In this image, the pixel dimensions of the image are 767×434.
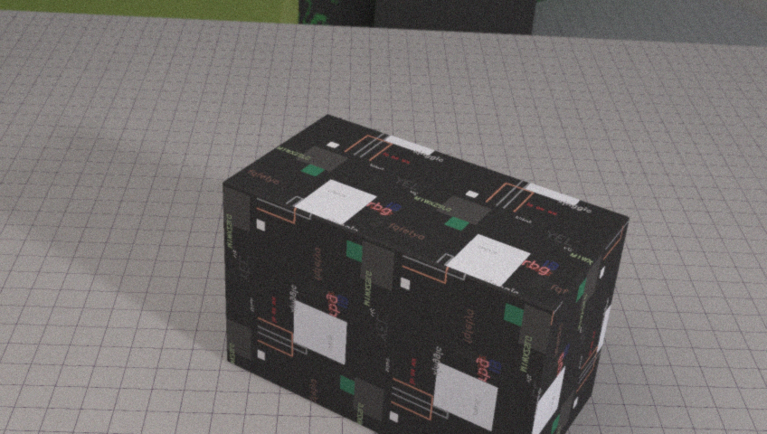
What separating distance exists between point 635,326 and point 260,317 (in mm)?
162

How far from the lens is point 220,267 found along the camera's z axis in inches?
18.62

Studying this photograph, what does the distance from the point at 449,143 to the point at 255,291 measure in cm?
21.6

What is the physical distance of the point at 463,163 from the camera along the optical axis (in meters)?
0.395

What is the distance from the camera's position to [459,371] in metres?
0.355

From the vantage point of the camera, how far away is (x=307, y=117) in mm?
597

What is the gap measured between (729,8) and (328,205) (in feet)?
10.662

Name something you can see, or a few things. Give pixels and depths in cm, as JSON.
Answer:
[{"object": "box", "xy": [415, 285], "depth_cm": 34.9}]

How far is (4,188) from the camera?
20.35 inches

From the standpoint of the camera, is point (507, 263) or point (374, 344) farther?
point (374, 344)

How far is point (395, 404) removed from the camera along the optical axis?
0.379 metres

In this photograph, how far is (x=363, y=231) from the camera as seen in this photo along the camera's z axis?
0.353 meters

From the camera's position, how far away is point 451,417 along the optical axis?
1.204ft

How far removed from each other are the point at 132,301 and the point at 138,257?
0.032 m

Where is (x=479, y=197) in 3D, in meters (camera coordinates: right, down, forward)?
(0.033, -0.007, 0.376)

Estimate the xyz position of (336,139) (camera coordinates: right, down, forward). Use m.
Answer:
(-0.018, -0.029, 0.405)

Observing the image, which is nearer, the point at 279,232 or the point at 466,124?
the point at 279,232

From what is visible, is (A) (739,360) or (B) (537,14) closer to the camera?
(A) (739,360)
